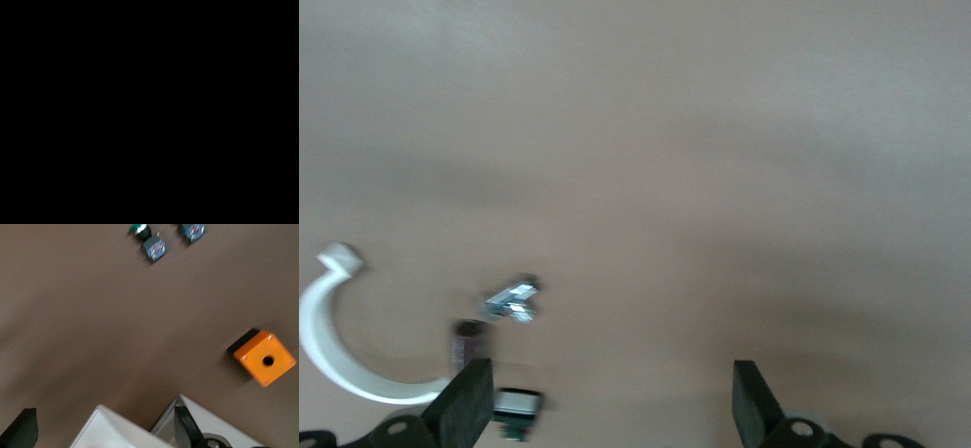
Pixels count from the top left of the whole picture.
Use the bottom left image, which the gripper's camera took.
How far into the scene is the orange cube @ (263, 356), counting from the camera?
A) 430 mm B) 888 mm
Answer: A)
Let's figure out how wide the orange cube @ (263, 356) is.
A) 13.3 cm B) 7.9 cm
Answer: B)
